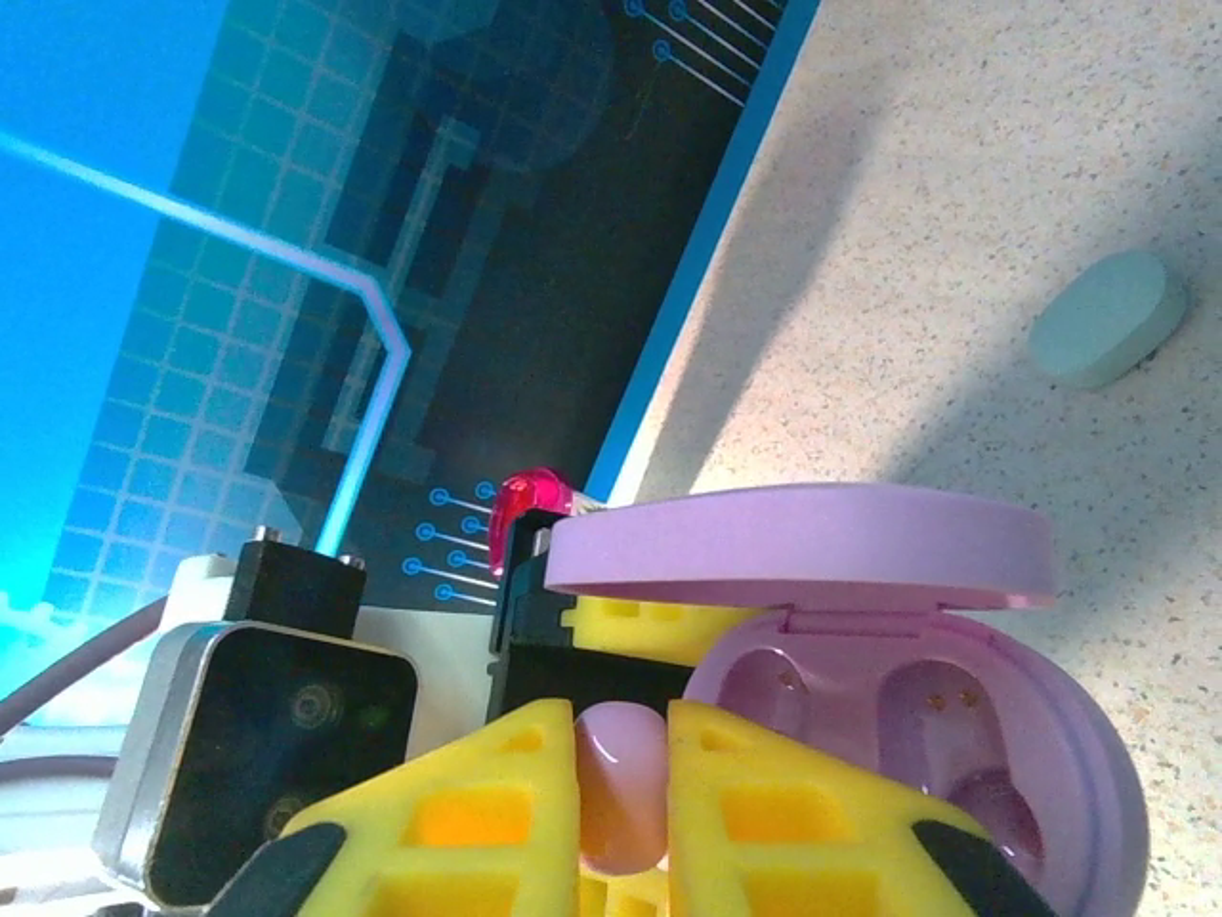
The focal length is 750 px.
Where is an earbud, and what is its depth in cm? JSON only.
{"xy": [615, 803], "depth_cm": 8.3}
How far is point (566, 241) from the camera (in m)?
0.677
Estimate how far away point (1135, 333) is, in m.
0.298
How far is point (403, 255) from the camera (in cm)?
62.7
